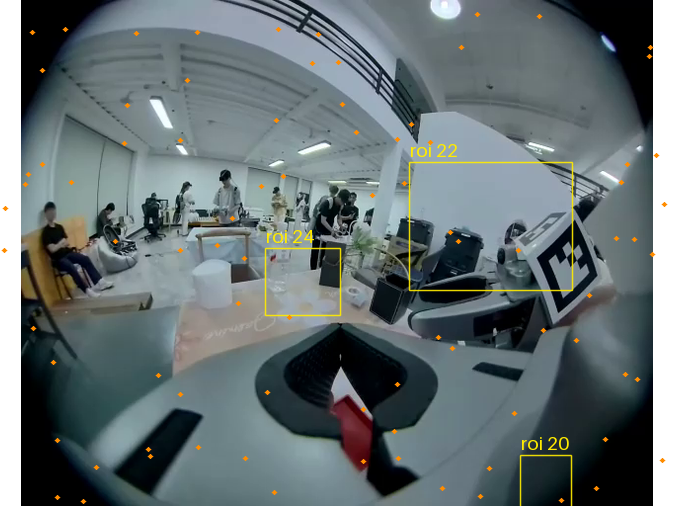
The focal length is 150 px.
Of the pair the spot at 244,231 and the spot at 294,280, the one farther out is the spot at 244,231.
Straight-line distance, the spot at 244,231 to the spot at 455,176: 346 cm.
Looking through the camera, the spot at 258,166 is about 443 cm away.
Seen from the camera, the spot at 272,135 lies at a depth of 269 cm.
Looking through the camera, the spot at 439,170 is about 245 cm away.
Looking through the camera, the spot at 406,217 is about 245 cm away.
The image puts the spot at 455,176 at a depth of 225 cm.
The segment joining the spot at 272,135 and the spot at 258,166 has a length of 220 cm.
